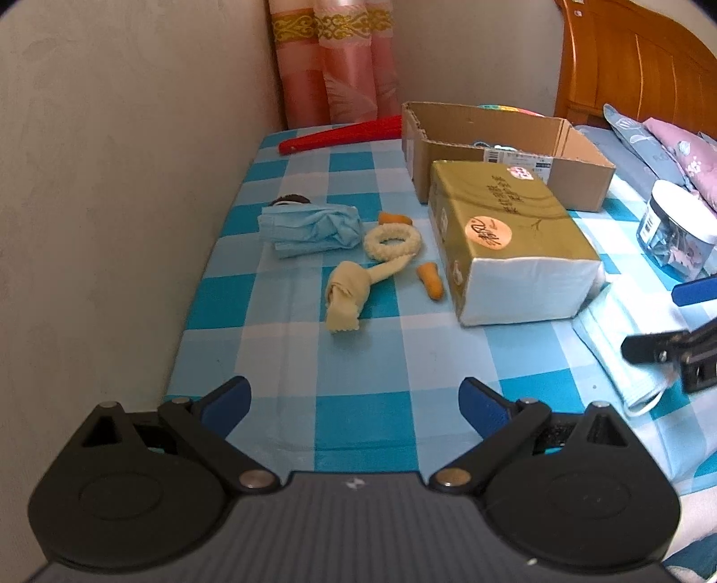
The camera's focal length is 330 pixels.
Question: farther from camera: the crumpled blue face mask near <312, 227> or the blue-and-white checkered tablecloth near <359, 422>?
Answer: the crumpled blue face mask

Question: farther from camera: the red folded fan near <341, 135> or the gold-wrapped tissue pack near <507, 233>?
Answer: the red folded fan

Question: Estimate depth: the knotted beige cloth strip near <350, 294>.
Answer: 214mm

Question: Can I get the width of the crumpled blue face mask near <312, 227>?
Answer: 41mm

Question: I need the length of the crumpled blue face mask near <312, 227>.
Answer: 84mm

